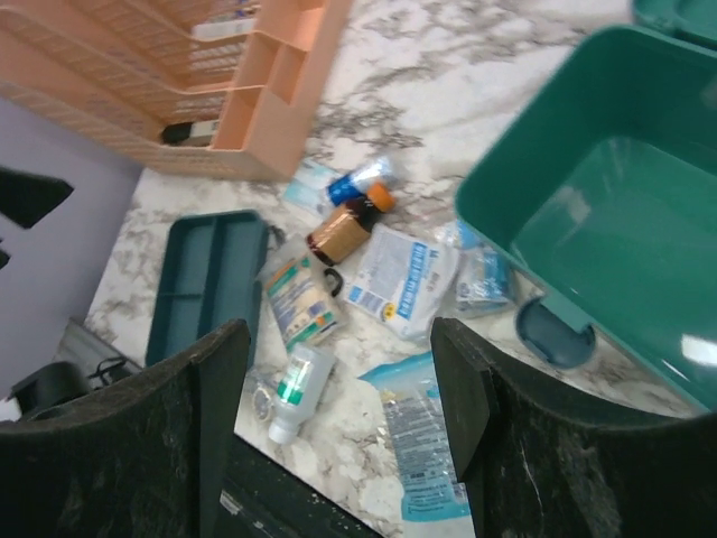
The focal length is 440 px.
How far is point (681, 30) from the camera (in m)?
0.281
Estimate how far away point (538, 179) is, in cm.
35.7
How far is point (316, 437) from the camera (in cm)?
45.7
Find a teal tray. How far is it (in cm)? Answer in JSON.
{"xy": [215, 257], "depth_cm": 57.9}
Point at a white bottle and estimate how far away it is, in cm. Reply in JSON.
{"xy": [299, 389], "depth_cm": 43.4}
